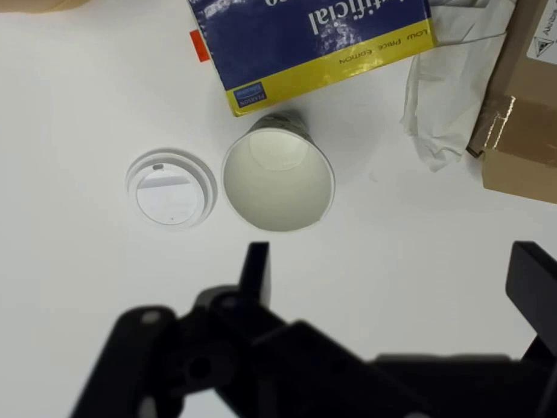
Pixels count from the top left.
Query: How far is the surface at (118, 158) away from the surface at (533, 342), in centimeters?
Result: 57.0 centimeters
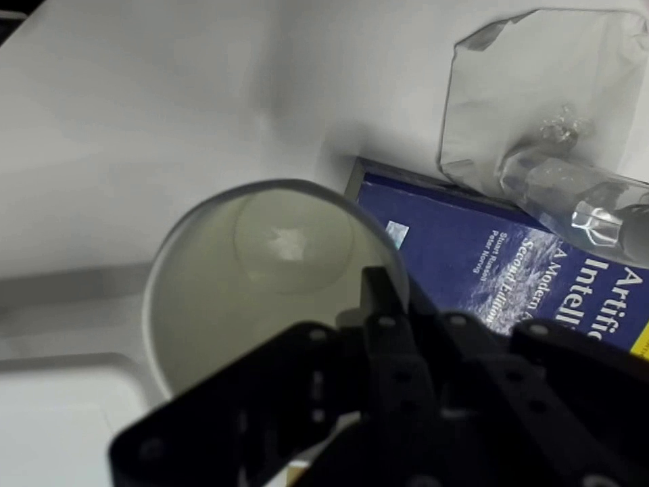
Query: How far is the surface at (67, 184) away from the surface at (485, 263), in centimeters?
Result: 30.0 centimeters
